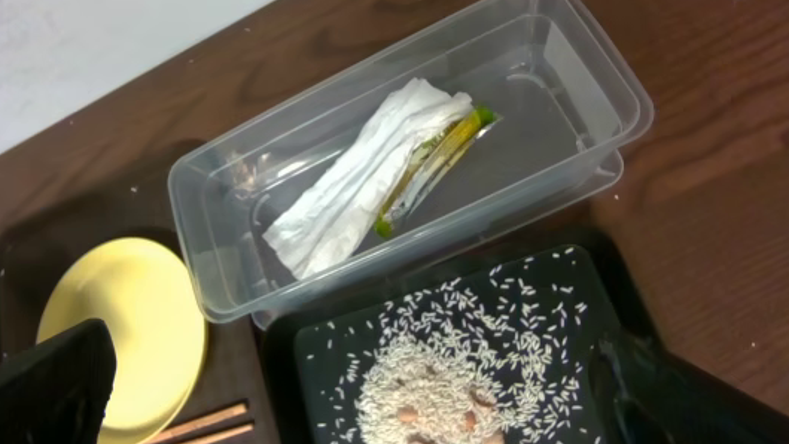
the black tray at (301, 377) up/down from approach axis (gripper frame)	238 mm down
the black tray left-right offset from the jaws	38 mm left
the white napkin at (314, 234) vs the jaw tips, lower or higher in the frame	higher
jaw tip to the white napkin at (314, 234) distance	316 mm
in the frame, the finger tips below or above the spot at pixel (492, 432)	above
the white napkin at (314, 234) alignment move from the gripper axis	28 mm left; 135 mm down
